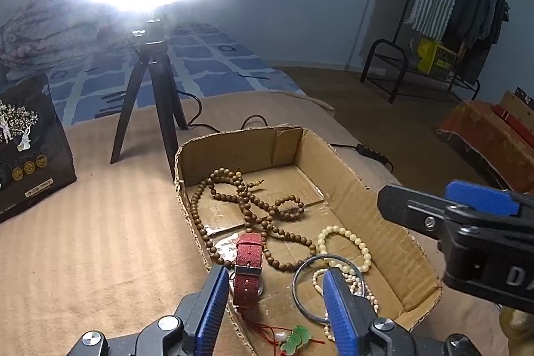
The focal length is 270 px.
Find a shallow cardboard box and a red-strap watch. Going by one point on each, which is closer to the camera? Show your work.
Shallow cardboard box: pixel (293, 162), depth ≈ 36.3 cm
Red-strap watch: pixel (250, 247), depth ≈ 19.8 cm
Comparison: 19.8 < 36.3
Closer to the camera: red-strap watch
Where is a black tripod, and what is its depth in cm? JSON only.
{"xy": [152, 51], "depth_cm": 23.5}
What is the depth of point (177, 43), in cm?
80.7
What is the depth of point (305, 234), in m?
0.288
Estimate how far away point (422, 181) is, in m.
1.023
